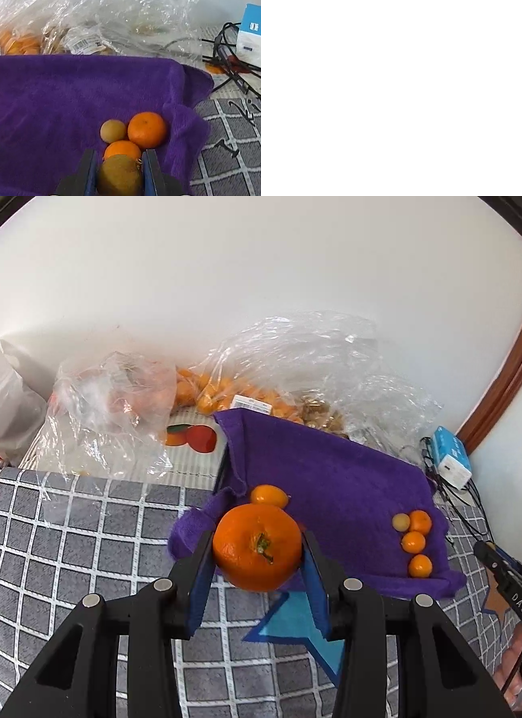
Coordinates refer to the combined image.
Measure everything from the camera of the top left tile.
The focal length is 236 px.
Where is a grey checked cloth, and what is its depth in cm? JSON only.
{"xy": [248, 142], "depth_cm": 24.3}
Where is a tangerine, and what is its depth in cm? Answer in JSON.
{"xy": [147, 129], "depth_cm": 23.7}
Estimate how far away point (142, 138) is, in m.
0.236
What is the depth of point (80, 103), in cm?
30.5
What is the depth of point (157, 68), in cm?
30.6
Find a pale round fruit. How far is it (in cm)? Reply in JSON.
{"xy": [113, 131], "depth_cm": 24.8}
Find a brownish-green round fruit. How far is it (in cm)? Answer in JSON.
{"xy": [119, 181], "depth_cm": 10.3}
